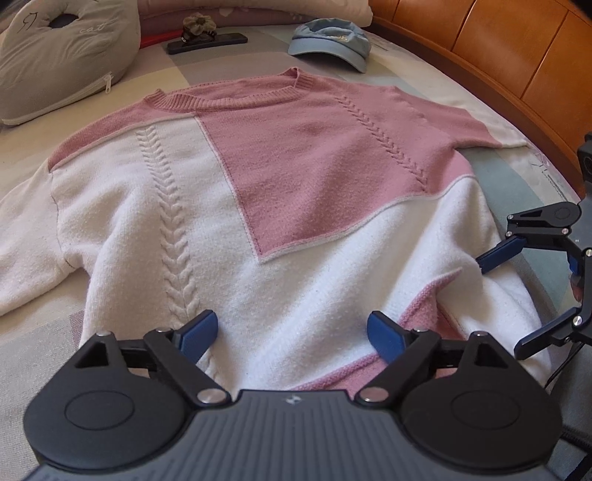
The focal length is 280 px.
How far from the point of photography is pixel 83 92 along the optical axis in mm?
272

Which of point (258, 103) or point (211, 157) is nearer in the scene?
point (211, 157)

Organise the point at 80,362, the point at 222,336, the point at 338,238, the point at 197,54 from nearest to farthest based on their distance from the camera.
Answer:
the point at 80,362 < the point at 222,336 < the point at 338,238 < the point at 197,54

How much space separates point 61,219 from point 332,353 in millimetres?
228

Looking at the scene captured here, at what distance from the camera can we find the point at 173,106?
26.6cm

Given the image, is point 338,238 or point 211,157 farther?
point 211,157

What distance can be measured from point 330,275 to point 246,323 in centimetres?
6.2

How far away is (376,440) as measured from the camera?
0.04 m

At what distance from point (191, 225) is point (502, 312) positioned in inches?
10.35

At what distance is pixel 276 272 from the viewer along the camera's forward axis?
0.569 feet

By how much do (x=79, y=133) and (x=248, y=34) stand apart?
46.9 centimetres

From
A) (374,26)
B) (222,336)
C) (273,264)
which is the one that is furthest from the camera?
(374,26)

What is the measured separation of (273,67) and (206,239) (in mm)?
344

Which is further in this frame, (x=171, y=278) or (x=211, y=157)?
(x=211, y=157)

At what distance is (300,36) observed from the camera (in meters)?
0.44

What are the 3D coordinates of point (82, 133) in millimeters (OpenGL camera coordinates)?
(-230, 126, -215)

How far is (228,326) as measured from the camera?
0.15 meters

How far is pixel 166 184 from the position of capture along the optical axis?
0.20 meters

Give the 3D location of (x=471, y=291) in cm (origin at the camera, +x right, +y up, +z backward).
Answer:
(14.3, -3.3, -18.6)

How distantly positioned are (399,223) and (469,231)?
7.8cm

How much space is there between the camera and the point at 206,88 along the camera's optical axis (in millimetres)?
292

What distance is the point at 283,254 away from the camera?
7.09 inches

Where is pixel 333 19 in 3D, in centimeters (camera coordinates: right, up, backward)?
(9.6, 54.5, -47.7)
